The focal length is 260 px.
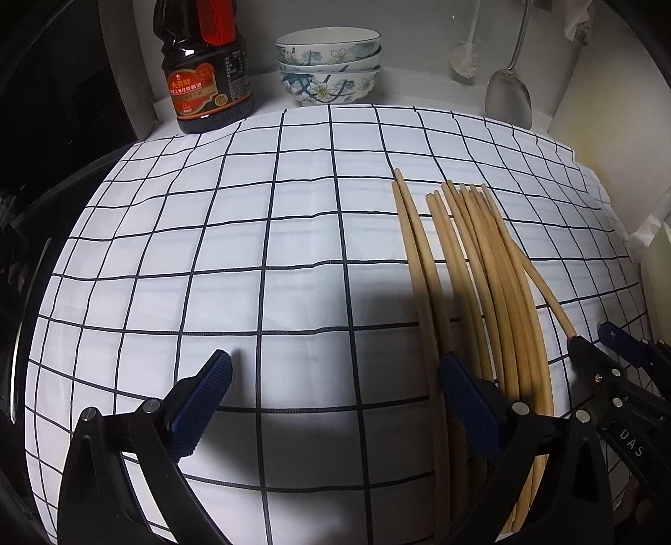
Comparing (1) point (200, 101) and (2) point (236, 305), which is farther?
(1) point (200, 101)

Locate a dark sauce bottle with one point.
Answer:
(205, 71)

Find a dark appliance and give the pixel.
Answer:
(55, 125)

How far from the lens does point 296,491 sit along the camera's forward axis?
0.08 metres

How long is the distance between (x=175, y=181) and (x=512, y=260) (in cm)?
27.8

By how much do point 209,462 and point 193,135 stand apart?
301mm

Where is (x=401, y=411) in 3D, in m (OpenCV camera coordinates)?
(0.031, 0.061, 0.106)

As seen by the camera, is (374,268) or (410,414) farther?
(374,268)

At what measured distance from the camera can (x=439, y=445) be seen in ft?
0.31

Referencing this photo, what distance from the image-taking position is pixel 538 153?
0.23m

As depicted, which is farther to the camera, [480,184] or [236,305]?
[480,184]

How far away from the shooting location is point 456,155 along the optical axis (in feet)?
0.69

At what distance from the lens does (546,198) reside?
0.20 meters

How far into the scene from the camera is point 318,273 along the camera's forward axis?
0.14 m

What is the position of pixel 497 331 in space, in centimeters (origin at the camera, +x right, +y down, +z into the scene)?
(9.2, 2.9, 12.4)

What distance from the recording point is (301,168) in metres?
0.19

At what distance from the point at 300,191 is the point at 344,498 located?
0.615ft

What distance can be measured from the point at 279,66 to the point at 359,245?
0.748 ft

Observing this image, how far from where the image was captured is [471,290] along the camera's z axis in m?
0.14
